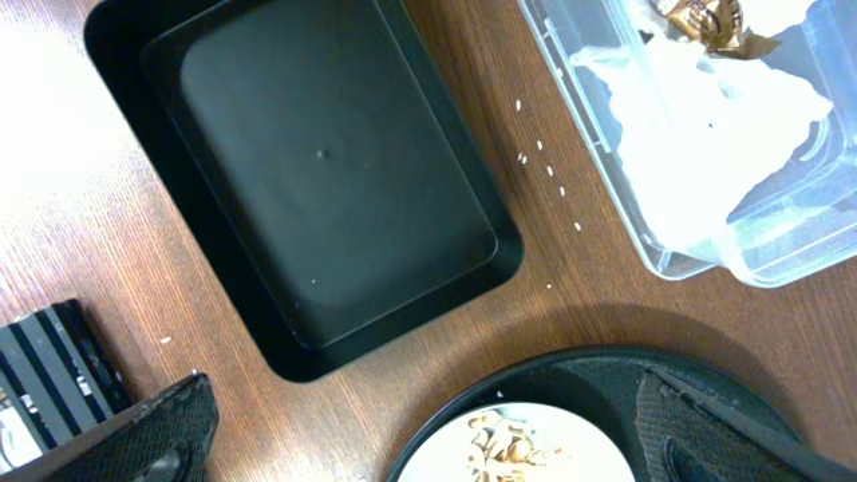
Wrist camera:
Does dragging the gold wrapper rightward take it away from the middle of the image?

yes

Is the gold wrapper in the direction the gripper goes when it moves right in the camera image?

yes

